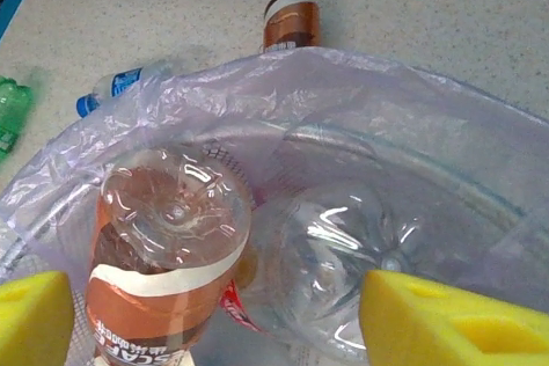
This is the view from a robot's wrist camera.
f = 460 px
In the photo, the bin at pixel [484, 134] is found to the right of the gripper.
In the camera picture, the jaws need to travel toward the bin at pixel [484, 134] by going up.
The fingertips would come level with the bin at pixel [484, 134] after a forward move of 4.1 cm.
